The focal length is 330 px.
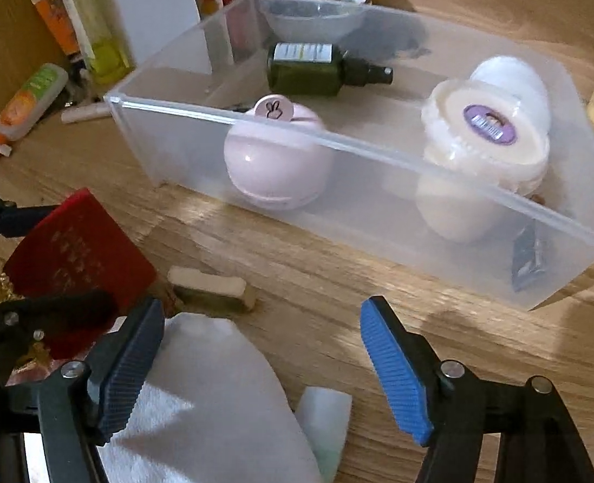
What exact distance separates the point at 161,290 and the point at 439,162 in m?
0.142

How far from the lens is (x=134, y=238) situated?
0.192 metres

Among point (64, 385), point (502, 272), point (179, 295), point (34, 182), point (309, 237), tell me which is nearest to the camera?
point (64, 385)

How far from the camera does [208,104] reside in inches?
8.94

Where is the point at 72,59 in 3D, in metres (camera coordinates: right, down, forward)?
(-0.285, -0.234, 0.314)

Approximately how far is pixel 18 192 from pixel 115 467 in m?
0.274

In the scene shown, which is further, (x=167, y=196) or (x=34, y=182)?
(x=34, y=182)

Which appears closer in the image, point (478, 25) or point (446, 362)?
point (446, 362)

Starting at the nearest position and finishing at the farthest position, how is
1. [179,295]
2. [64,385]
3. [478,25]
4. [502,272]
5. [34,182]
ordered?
[64,385] < [502,272] < [179,295] < [34,182] < [478,25]

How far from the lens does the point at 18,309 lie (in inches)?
3.73

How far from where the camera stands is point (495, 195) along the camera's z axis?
3.99 inches

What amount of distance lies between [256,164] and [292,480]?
13.2 cm

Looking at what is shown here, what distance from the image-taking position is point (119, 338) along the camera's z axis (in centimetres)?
8.4

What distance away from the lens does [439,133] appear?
0.129 metres

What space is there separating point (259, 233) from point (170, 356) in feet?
0.315

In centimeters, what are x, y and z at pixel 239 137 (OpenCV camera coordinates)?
(-2.4, -4.4, 13.8)

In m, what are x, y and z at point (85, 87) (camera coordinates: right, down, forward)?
(-0.243, -0.178, 0.303)

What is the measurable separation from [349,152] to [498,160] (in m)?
0.067

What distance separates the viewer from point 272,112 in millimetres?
162

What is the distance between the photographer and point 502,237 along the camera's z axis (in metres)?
0.116

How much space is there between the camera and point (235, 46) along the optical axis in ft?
0.752

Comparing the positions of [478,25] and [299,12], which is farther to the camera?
[478,25]

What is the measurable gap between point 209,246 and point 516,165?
163 millimetres
